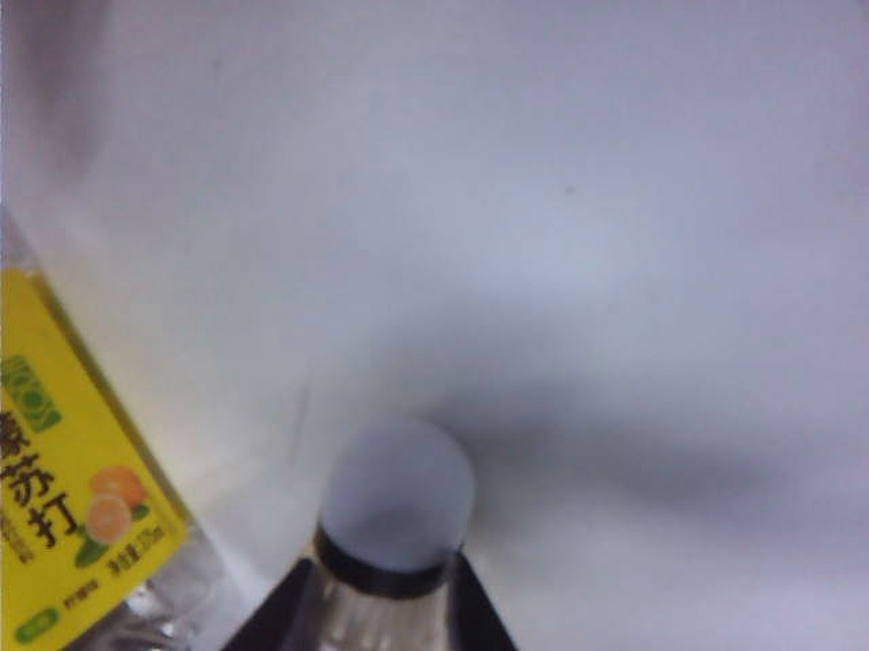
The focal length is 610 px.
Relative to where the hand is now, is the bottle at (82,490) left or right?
left
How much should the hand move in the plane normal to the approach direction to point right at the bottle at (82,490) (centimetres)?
left 7.8, down 2.7
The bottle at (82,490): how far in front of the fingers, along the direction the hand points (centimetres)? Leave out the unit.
4.5
